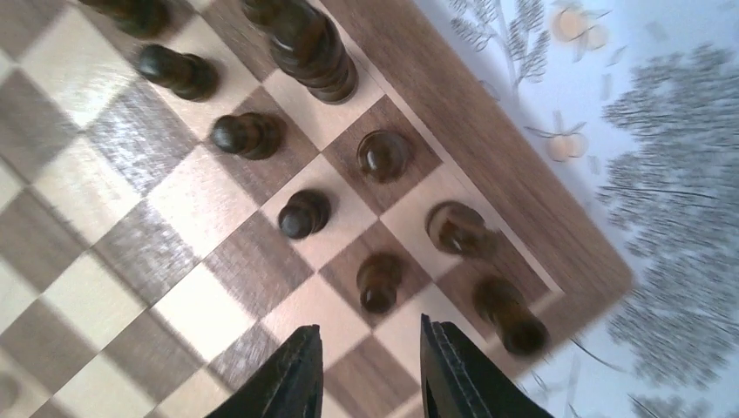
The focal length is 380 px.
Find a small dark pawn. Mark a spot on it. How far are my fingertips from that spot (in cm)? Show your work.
Where the fingertips would meet: pixel (378, 345), depth ≈ 9.5 cm
Small dark pawn: pixel (180, 71), depth ≈ 10.9 cm
Forward = object depth - fingertip depth = 10.9 - 9.5 = 1.4 cm
Right of the fingertips ≈ -5.8 cm
Down from the fingertips ≈ -7.5 cm
Straight-line distance = sqrt(forward^2 + right^2 + down^2) = sqrt(1.4^2 + (-5.8)^2 + (-7.5)^2) = 9.6 cm
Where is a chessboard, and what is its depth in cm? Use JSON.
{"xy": [160, 286], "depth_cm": 13.9}
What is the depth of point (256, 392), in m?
0.06
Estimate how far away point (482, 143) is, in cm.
12.8
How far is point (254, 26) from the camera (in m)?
0.12
